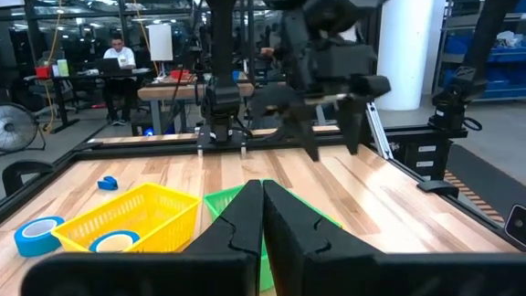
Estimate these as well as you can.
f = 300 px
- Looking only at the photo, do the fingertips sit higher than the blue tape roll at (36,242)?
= yes
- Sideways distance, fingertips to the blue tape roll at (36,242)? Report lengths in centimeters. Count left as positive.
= +27.4
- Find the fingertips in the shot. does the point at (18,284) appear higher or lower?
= lower
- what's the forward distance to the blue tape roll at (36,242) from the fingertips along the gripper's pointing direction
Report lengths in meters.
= 0.219
